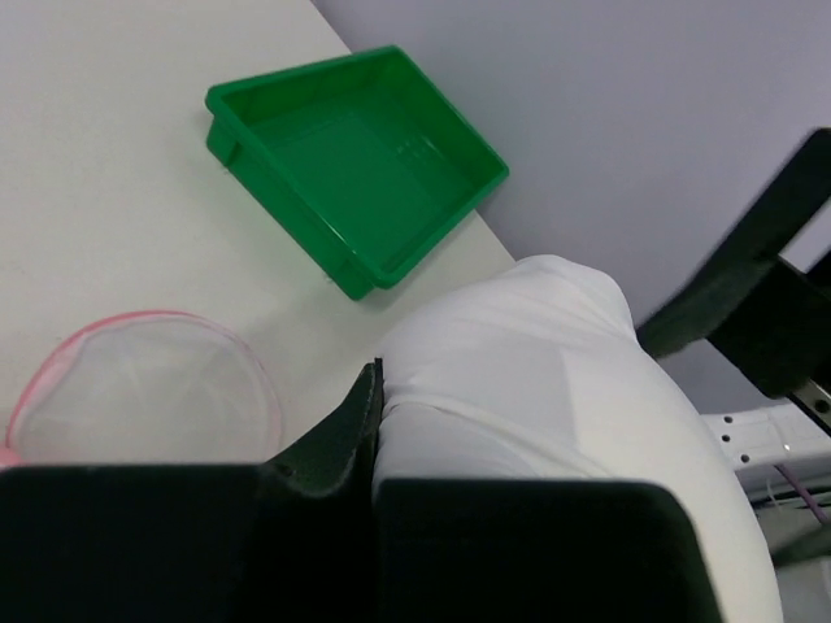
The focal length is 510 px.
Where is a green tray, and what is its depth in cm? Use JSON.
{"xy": [347, 146], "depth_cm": 63.6}
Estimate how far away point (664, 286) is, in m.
0.697
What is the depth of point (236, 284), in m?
0.448
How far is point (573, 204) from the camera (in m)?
0.722
